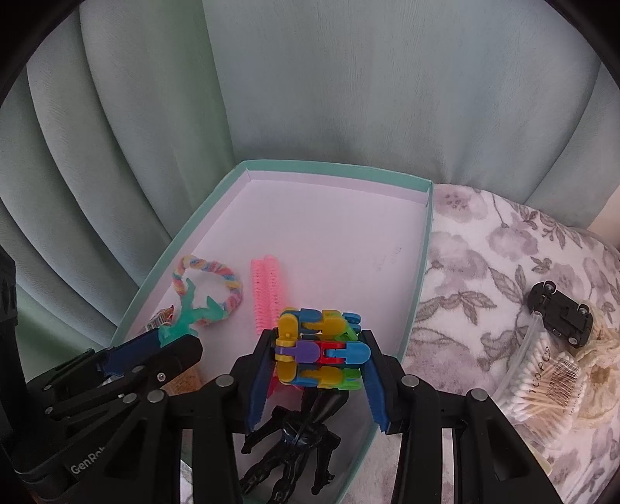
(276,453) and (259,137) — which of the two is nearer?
(276,453)

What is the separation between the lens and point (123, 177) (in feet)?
0.576

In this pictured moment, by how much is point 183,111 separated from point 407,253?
290 millimetres

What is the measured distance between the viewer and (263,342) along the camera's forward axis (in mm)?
104

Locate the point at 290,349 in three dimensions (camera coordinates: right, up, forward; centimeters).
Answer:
(-1.0, -3.2, 9.5)

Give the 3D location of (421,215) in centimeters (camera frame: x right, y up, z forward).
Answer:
(10.6, 5.7, 21.5)

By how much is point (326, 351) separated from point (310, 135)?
0.243 m

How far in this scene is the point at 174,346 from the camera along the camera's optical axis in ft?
0.382

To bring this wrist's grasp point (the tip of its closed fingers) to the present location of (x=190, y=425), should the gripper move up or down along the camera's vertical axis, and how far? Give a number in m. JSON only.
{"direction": "down", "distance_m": 0.017}

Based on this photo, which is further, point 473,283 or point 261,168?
point 261,168

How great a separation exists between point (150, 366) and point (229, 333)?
0.291 ft

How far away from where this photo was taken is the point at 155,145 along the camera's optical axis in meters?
0.181

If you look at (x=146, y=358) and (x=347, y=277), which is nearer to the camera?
(x=146, y=358)

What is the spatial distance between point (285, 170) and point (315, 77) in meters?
0.121

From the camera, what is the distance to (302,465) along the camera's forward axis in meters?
0.108

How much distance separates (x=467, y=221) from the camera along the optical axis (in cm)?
20.5

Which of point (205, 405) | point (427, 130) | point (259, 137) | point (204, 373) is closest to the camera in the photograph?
point (205, 405)

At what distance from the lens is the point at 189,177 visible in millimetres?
255

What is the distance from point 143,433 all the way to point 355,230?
0.708ft

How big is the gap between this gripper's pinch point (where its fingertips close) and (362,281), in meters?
0.076

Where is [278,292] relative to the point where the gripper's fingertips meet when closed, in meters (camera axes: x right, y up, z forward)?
(-0.028, 0.022, 0.046)

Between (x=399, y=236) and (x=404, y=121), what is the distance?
0.121 m

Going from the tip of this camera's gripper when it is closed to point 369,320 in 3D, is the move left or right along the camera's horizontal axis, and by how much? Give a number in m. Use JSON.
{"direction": "right", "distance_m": 0.039}

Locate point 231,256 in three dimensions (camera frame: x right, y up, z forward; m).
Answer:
(-0.083, 0.016, 0.229)

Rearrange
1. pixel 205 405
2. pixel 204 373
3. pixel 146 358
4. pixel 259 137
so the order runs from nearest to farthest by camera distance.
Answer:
pixel 205 405 → pixel 146 358 → pixel 204 373 → pixel 259 137

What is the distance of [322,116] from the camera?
0.710 feet

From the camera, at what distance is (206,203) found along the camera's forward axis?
24.6 centimetres
